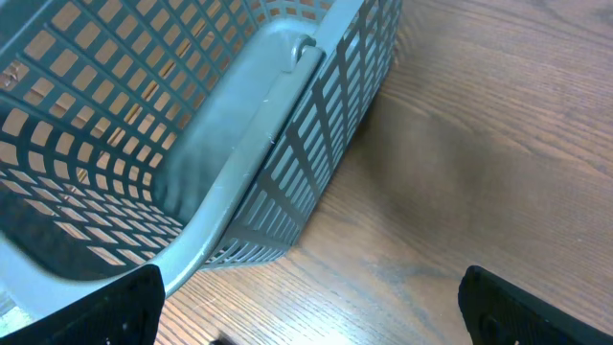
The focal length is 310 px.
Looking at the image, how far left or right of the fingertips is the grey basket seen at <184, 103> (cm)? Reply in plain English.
The side offset from the fingertips to the grey basket seen at <184, 103> works out to 17.8 centimeters left.
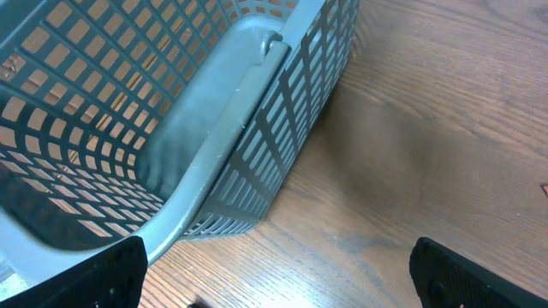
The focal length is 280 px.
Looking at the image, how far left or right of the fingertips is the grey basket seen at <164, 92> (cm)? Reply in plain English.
The side offset from the fingertips to the grey basket seen at <164, 92> works out to 17.8 centimeters left.
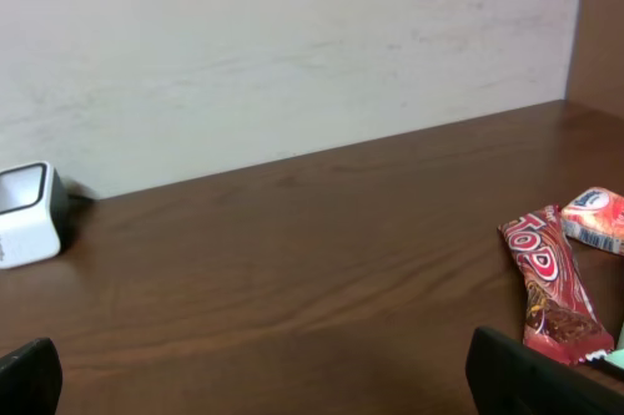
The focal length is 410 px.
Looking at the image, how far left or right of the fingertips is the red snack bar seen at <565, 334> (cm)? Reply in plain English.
The side offset from the fingertips to the red snack bar seen at <565, 334> works out to 19.3 centimeters right.
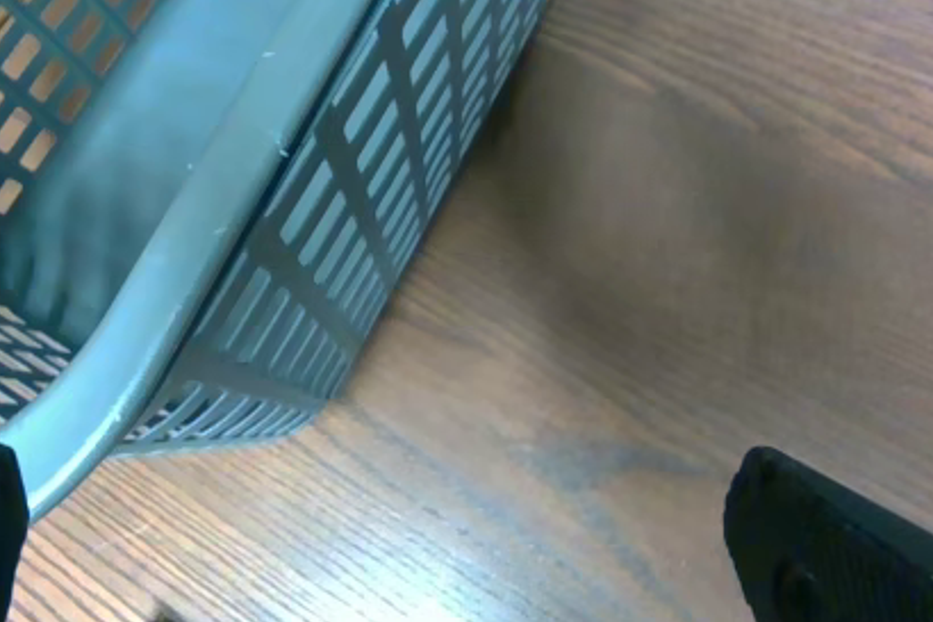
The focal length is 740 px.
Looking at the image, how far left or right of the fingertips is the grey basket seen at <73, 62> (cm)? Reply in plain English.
The side offset from the fingertips to the grey basket seen at <73, 62> works out to 17.8 centimeters left.
